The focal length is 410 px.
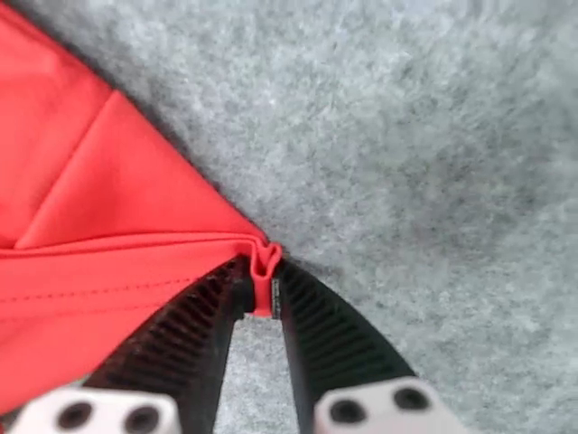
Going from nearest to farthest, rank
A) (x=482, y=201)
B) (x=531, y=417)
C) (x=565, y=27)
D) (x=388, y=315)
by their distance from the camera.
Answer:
(x=565, y=27) → (x=482, y=201) → (x=388, y=315) → (x=531, y=417)

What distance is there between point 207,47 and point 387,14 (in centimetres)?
3.9

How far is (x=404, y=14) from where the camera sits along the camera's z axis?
0.281 ft

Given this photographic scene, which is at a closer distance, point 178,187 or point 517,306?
point 178,187

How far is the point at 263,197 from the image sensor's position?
11.0 centimetres

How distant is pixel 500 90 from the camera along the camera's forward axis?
0.304 ft

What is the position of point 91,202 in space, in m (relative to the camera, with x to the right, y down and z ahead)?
(-0.048, -0.002, 0.103)

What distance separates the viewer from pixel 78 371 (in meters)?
0.136

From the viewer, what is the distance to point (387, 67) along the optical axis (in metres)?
0.091

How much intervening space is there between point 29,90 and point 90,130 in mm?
14

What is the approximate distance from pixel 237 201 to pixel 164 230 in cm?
2.1

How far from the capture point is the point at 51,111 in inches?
3.55

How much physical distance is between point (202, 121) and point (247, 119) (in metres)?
0.011

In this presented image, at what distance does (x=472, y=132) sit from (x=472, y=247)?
34 millimetres

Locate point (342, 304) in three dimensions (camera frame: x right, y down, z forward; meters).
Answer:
(0.015, 0.023, 0.103)

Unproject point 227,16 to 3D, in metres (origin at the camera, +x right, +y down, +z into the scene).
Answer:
(-0.012, -0.041, 0.088)

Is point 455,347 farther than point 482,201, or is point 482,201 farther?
point 455,347

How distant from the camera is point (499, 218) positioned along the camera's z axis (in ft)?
0.361

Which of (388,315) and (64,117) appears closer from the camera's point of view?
(64,117)

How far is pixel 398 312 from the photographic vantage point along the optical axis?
12.9cm

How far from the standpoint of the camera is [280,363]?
145mm

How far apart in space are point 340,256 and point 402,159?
3.3cm

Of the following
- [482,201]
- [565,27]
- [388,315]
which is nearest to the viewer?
[565,27]
